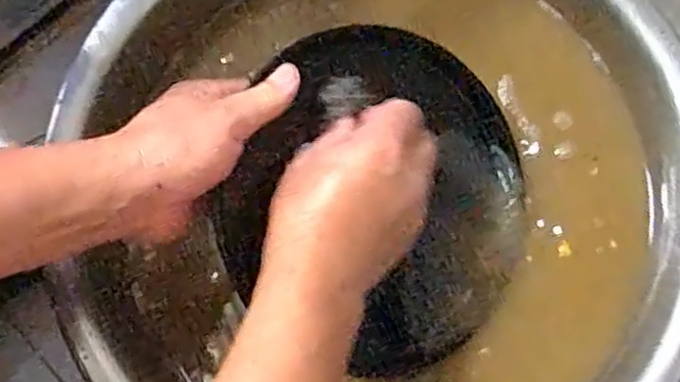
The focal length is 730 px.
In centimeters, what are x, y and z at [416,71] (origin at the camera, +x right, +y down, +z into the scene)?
(5.5, -8.6, 51.6)

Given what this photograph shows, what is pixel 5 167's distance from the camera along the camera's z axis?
0.365 metres

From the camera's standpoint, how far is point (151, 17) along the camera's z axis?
55.5 centimetres

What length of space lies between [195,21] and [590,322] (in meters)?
0.375

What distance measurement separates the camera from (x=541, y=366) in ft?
1.682

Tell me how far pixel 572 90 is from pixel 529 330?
0.187 metres

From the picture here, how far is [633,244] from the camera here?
0.519 metres

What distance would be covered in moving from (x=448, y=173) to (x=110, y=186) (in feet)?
0.804

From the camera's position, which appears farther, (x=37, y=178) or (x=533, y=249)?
(x=533, y=249)

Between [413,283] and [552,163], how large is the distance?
14.1cm

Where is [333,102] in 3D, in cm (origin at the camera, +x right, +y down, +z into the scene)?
(-0.4, -5.8, 47.9)

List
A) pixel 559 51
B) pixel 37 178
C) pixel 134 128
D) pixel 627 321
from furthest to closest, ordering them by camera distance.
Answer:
pixel 559 51, pixel 627 321, pixel 134 128, pixel 37 178

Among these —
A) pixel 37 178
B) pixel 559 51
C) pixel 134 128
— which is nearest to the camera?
pixel 37 178

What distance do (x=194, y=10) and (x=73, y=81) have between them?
0.108 metres

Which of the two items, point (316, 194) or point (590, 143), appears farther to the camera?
point (590, 143)

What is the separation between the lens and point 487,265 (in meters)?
0.526

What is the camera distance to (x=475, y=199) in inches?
21.01

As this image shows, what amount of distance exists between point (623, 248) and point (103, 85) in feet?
1.321

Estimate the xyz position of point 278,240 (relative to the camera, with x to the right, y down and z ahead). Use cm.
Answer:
(-3.3, 2.7, 39.1)

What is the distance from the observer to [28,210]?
0.368 meters

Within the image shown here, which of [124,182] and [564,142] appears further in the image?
[564,142]

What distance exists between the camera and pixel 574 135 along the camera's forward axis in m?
0.557

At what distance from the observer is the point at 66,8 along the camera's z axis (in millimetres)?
690
